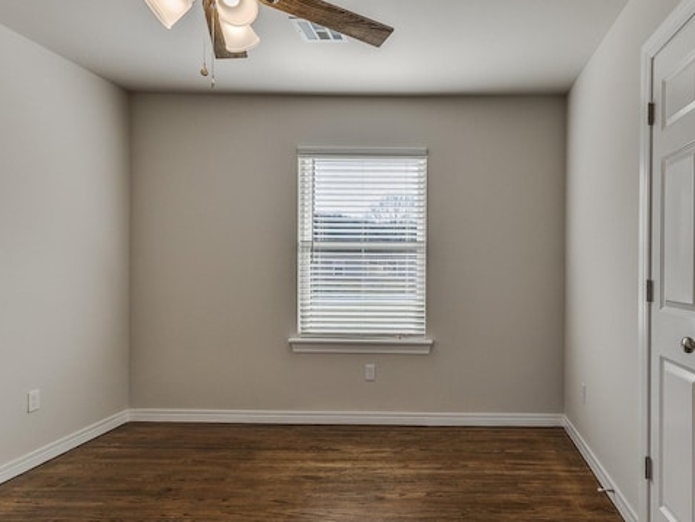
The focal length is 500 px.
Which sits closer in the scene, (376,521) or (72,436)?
(376,521)

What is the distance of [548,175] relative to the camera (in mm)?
3703

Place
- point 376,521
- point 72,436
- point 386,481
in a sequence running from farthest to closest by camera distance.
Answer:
1. point 72,436
2. point 386,481
3. point 376,521

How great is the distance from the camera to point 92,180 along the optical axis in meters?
3.68

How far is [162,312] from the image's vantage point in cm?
406

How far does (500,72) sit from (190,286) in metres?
2.81

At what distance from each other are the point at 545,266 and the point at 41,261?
345cm

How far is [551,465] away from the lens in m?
2.93

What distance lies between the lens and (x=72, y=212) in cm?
349

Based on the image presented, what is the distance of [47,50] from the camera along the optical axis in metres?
3.28

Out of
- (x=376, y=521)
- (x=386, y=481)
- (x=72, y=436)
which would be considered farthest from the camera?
(x=72, y=436)

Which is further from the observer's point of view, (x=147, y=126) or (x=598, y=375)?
(x=147, y=126)

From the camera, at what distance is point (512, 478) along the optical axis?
277 cm

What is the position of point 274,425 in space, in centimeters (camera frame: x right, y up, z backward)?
(-55, -127, -390)

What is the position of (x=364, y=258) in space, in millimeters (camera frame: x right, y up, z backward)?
(146, 17, -3895)

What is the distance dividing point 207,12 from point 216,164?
2.10 meters

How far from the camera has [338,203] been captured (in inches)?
154

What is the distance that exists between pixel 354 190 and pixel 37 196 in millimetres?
2065

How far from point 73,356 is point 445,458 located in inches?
101

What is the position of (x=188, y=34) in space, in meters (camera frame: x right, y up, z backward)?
(-0.89, 1.29, -2.92)

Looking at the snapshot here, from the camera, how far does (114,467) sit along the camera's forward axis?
3185 millimetres

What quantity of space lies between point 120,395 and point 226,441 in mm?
1025

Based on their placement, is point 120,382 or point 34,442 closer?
point 34,442
